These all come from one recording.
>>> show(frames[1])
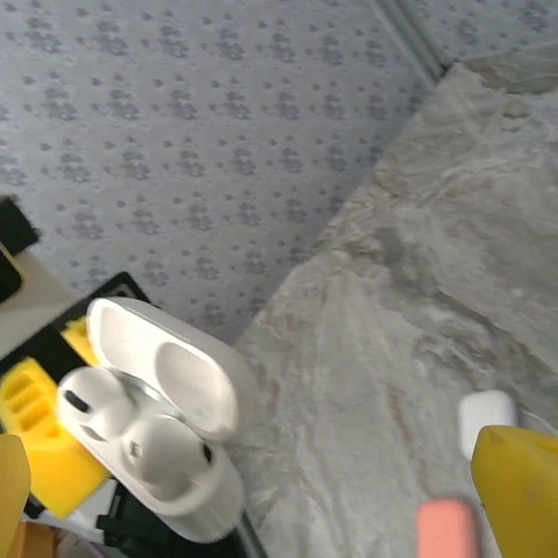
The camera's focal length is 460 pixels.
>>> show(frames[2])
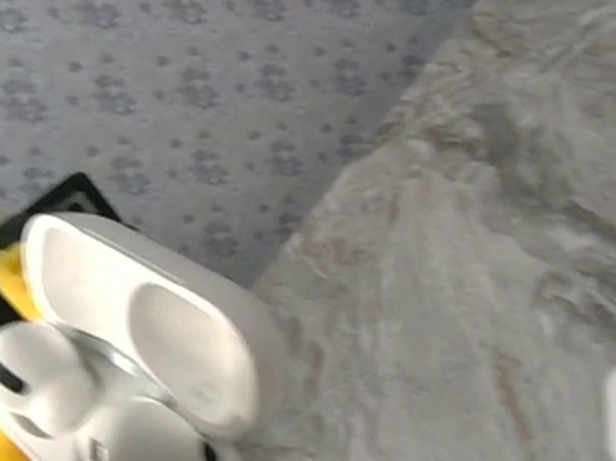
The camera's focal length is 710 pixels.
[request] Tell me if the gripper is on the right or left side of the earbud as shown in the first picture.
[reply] Right
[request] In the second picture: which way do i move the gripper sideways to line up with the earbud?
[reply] Left
